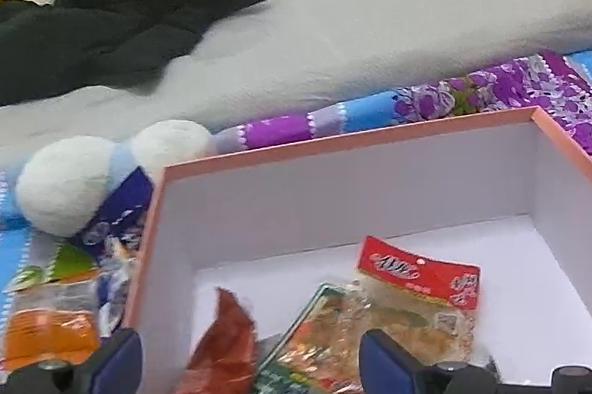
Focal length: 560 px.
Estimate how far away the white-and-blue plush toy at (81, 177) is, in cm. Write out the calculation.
Physical span ≈ 19.6 cm
Edge pixels: (22, 211), (182, 120)
Span in the image = sqrt((182 - 22)^2 + (211 - 120)^2) = 184 px
Distance = focal length * physical span / span in the image = 560 * 19.6 / 184 = 59.7 cm
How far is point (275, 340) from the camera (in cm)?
41.0
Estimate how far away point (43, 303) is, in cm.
48.7
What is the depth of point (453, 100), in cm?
63.9
